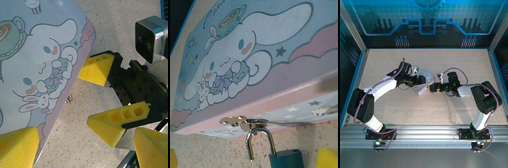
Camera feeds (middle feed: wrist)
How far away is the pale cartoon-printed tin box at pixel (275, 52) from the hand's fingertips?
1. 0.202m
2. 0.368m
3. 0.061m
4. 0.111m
3
